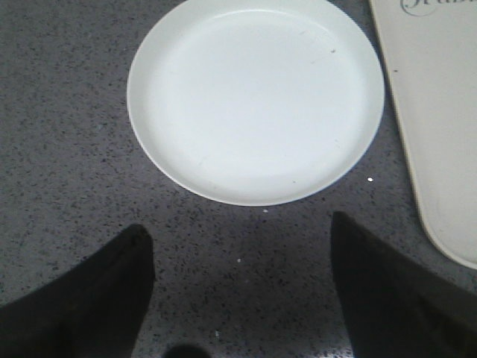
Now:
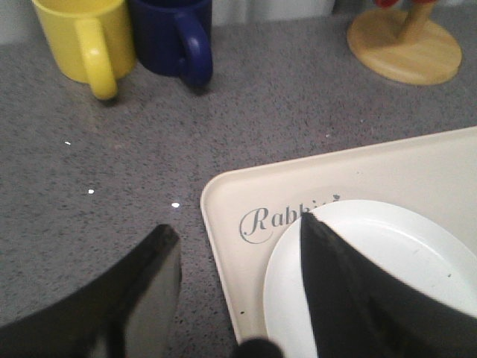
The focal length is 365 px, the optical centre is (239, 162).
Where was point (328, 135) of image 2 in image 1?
out of view
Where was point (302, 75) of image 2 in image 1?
out of view
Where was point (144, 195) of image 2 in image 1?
out of view
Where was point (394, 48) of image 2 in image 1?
out of view
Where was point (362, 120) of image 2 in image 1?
out of view
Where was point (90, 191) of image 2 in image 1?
out of view
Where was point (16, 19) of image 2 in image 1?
out of view
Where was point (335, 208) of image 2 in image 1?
out of view
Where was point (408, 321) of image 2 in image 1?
on the gripper
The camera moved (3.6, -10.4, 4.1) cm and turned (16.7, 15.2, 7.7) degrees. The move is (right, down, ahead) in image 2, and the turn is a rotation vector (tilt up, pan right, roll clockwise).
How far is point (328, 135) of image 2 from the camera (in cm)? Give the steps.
Match in image 1: out of view, so can't triangulate
Estimated depth: about 39.0 cm
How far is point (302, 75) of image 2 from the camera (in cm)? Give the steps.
Match in image 1: out of view, so can't triangulate
Estimated depth: about 45.2 cm
